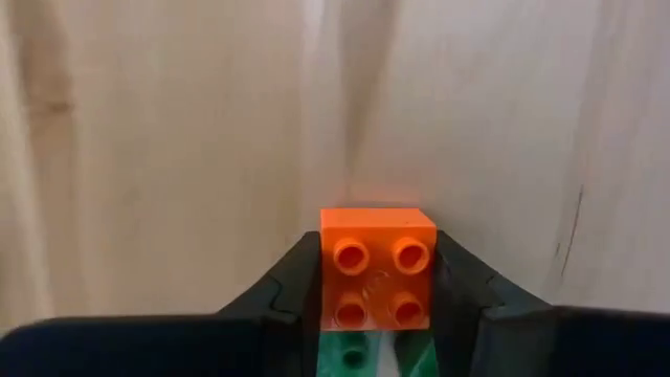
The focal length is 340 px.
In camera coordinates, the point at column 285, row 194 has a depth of 11.7 cm.
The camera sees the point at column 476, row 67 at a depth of 10.8 cm.
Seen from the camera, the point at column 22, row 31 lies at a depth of 10.4 cm.
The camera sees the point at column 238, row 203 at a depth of 11.8 cm.
